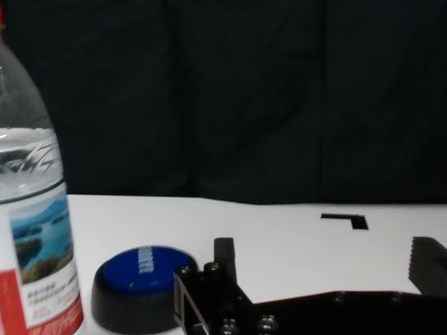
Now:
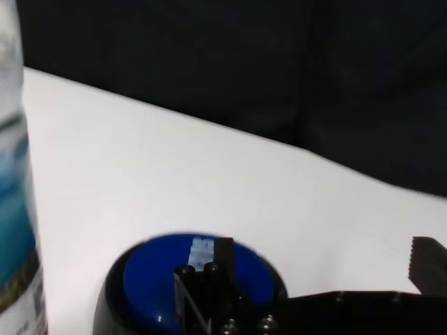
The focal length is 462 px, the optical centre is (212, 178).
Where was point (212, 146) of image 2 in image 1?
[134, 210]
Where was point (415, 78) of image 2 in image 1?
[250, 136]
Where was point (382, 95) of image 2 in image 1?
[235, 151]
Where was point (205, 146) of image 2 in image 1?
[129, 212]
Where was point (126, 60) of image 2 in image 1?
hidden
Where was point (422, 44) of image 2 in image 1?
[247, 116]
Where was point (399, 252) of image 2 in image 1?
[264, 239]
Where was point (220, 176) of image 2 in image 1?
[144, 226]
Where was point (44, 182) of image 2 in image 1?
hidden
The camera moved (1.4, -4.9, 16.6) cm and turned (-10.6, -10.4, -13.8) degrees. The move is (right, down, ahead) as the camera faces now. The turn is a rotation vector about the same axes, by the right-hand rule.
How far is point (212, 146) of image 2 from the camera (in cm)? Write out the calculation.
Match in image 1: (134, 210)
Lens distortion: small
Corrected for the turn = (134, 210) rotated by (10.6, 10.4, 13.8) degrees = (223, 116)
Disparity in y = 116 - 146 = -30 px
Pixels from centre = 116 - 178 = -62 px
Depth = (focal length * move down - pixels from centre * move ahead) / disparity = (462 * (-4.9) - (-62) * 16.6) / (-30) = (-2263.8 - (-1029.2)) / (-30) = -1234.6 / (-30) = 41.2 cm
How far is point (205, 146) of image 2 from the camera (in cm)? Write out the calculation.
Match in image 1: (129, 212)
Lens distortion: small
Corrected for the turn = (129, 212) rotated by (10.6, 10.4, 13.8) degrees = (218, 116)
Disparity in y = 116 - 146 = -30 px
Pixels from centre = 116 - 178 = -62 px
Depth = (focal length * move down - pixels from centre * move ahead) / disparity = (462 * (-4.9) - (-62) * 16.6) / (-30) = (-2263.8 - (-1029.2)) / (-30) = -1234.6 / (-30) = 41.2 cm
